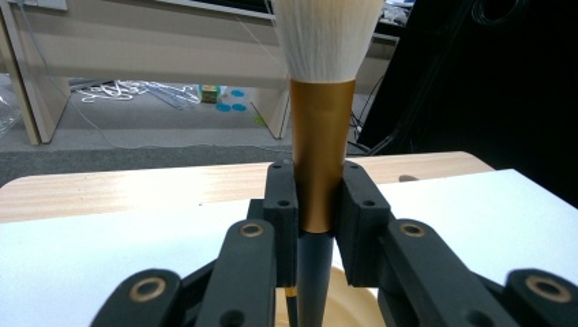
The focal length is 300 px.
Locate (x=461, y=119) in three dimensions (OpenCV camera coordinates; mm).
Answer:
(720, -186, 1226)

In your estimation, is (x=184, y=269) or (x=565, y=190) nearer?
(x=184, y=269)

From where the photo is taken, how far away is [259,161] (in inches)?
65.57

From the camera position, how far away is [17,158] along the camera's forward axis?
1.293 m

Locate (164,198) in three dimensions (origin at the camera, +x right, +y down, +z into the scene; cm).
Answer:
(-14.9, 4.1, 35.4)

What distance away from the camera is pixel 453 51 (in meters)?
1.203

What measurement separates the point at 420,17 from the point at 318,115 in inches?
54.75

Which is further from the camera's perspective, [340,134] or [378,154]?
[378,154]

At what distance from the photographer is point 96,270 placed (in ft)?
0.798

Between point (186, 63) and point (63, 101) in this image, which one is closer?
point (186, 63)

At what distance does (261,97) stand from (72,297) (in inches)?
75.53

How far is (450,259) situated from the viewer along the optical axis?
60 mm

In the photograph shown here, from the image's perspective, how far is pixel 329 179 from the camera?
89mm

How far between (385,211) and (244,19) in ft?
4.905

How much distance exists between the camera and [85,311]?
21.6 cm

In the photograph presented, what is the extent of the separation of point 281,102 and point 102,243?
154.9 centimetres

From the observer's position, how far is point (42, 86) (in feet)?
4.457
